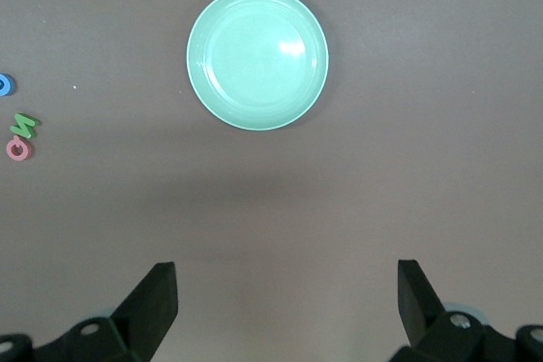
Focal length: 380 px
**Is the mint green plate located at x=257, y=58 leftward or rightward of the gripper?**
left

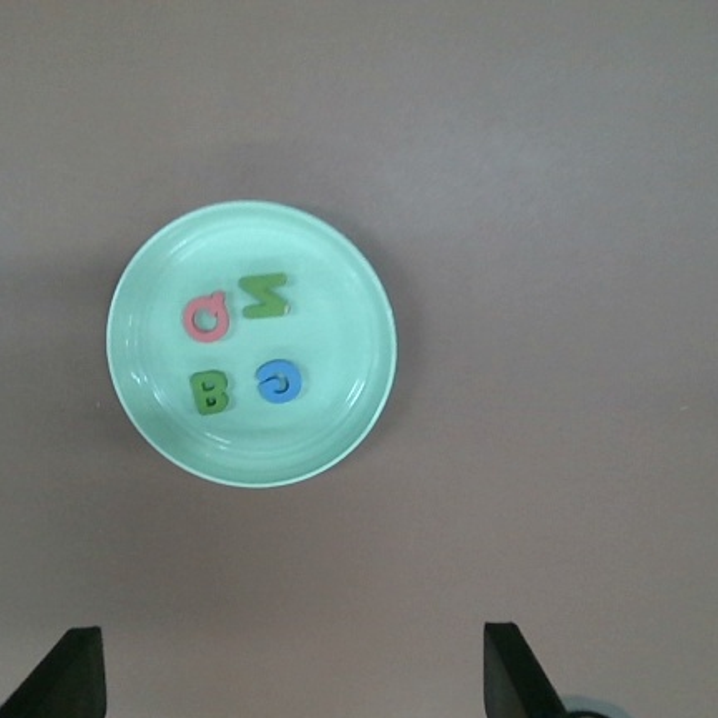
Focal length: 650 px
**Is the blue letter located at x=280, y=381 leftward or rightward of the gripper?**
left

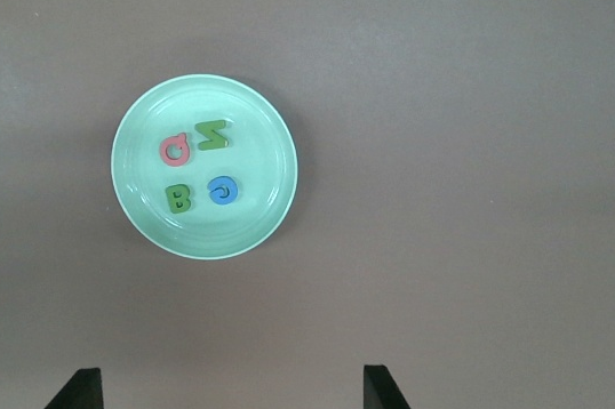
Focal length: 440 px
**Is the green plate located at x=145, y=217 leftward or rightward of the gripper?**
left

